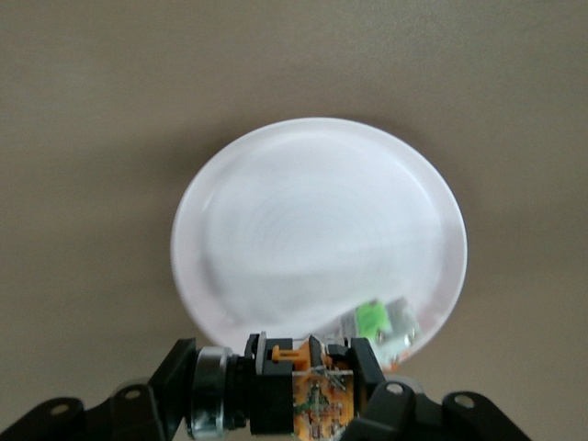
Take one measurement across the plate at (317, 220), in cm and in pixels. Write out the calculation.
True size ≈ 18.1 cm
Opposite edges: (172, 230), (466, 243)
Size in pixels = √((466 - 172)² + (243 - 230)²) = 294 px
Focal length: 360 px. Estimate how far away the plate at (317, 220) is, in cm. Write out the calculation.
Depth = focal length × true size / size in pixels = 360 × 18.1 / 294 = 22.2 cm
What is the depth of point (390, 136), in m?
0.197
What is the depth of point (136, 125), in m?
0.221
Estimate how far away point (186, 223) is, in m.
0.226
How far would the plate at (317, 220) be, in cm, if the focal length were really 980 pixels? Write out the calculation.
Depth = focal length × true size / size in pixels = 980 × 18.1 / 294 = 60.3 cm
